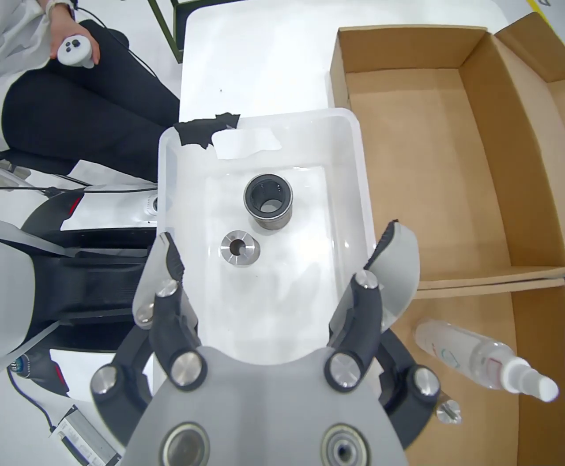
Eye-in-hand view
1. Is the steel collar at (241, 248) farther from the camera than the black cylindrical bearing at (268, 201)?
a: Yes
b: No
b
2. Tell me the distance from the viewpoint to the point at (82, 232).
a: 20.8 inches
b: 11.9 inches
a
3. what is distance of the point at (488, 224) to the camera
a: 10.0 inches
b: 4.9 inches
a
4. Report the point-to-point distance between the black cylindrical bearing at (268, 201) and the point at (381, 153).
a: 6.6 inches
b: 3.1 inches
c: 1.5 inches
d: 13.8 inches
a
